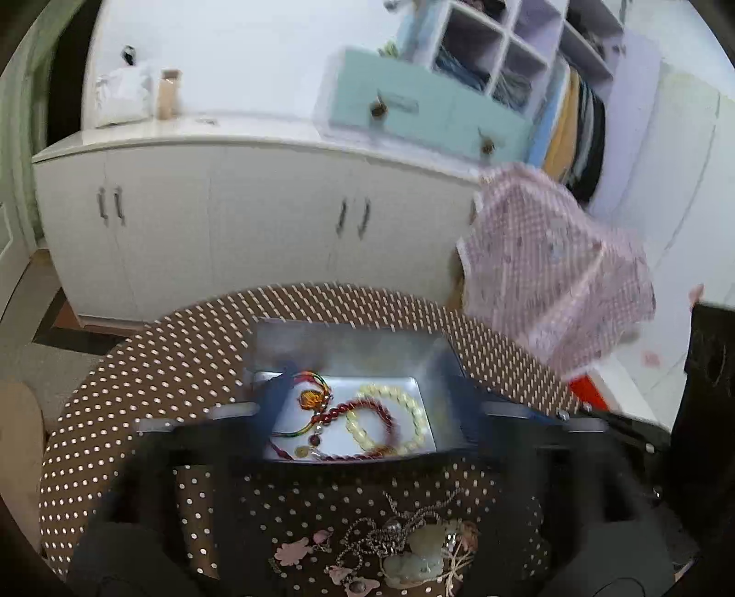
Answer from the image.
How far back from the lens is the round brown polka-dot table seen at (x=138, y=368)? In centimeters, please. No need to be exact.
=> Approximately 17 centimeters.
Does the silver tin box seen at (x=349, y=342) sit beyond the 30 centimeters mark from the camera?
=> No
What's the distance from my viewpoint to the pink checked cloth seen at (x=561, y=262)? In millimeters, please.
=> I'd estimate 626 millimeters.
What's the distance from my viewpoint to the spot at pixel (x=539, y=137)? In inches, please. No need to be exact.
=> 32 inches, roughly.
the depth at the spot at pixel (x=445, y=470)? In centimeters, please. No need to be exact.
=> Depth: 18 centimeters.
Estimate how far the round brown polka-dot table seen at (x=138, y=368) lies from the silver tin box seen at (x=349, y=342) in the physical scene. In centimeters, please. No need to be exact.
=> I'd say 18 centimeters.
